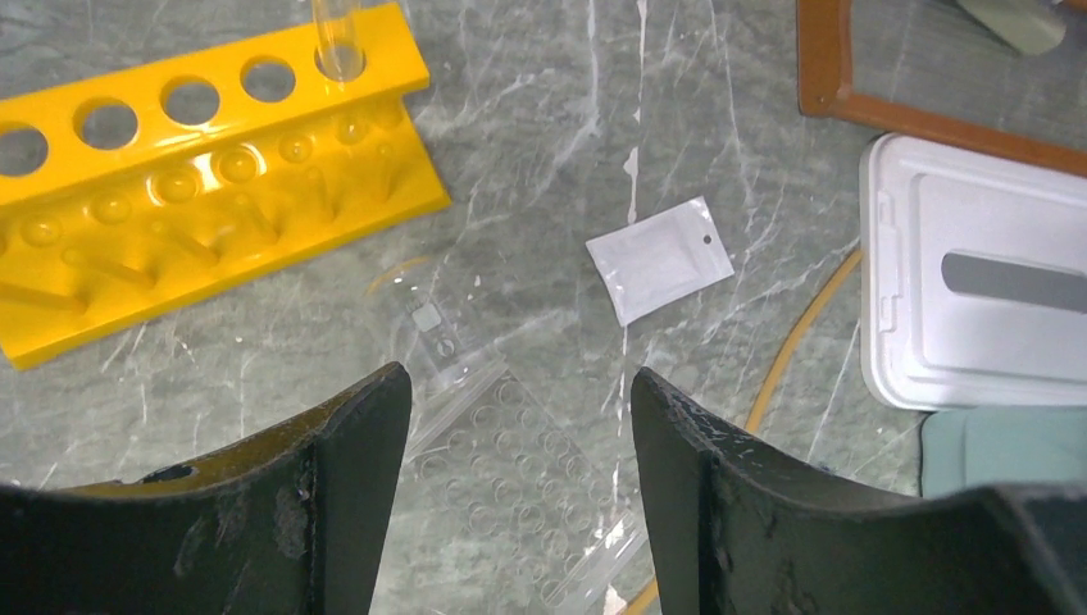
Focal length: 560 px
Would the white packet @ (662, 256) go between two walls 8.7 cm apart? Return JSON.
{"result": true}
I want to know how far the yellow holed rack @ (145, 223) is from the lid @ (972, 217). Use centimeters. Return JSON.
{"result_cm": 57.4}
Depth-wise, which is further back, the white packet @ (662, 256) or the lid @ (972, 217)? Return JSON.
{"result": "lid"}
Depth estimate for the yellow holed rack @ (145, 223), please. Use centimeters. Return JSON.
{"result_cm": 28.4}
